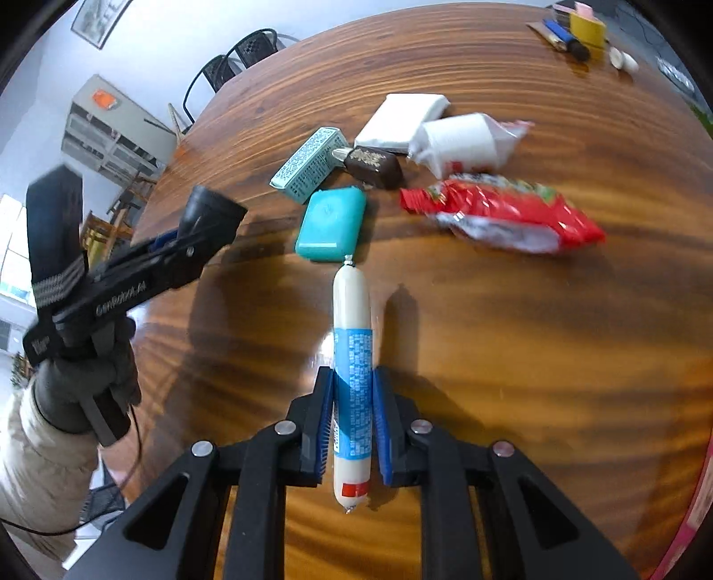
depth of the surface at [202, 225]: 17 cm
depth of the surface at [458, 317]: 13 cm
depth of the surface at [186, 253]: 15 cm
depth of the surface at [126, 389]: 15 cm
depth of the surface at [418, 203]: 14 cm
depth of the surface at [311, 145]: 19 cm
